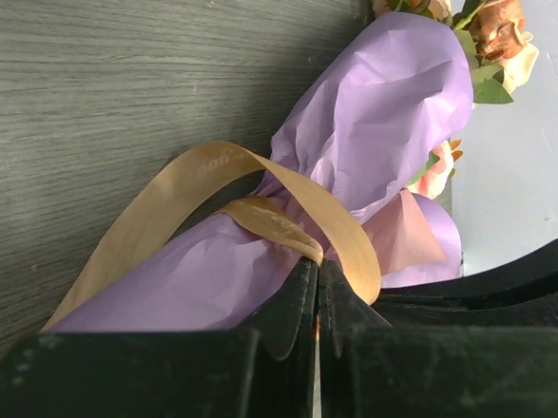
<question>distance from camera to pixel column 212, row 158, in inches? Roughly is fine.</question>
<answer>The depth is 8 in.</answer>
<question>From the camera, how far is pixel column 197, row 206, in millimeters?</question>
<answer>It's roughly 199 mm from the lens.</answer>
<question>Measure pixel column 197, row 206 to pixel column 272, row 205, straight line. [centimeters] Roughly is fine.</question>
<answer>roughly 4 cm</answer>
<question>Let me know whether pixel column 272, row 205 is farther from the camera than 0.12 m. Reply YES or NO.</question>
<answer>YES.</answer>
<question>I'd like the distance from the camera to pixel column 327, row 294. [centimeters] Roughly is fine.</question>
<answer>About 11 cm.</answer>
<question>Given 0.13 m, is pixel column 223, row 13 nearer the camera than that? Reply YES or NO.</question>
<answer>NO.</answer>
